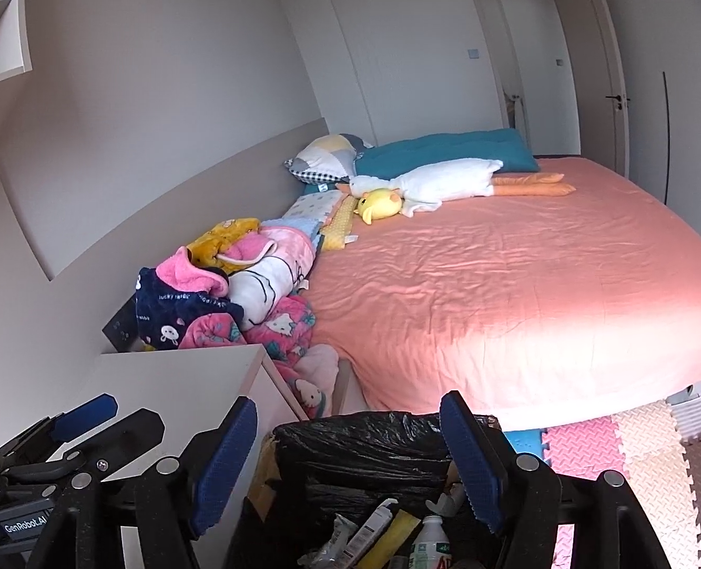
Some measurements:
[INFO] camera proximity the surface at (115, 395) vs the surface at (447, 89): the surface at (115, 395)
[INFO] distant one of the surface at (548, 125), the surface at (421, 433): the surface at (548, 125)
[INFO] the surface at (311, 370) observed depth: 0.75 m
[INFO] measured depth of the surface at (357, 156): 1.89 m
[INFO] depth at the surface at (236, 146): 1.29 m
